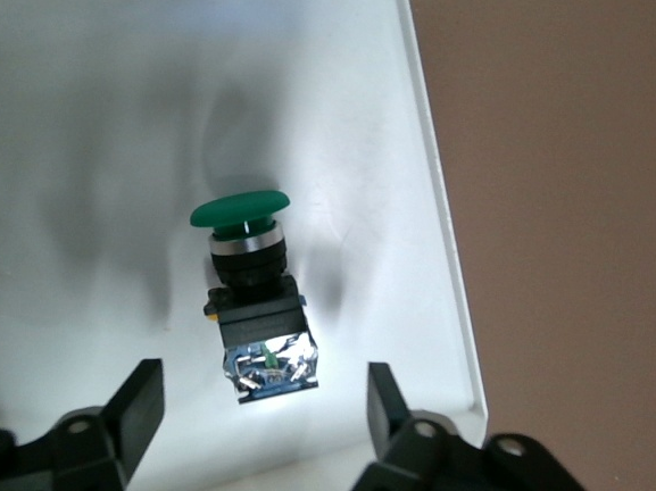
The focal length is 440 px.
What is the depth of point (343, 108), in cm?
19.9
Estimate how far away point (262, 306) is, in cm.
17.1
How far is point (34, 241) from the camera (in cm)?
18.9
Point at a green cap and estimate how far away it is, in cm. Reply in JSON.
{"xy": [242, 215], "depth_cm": 17.0}
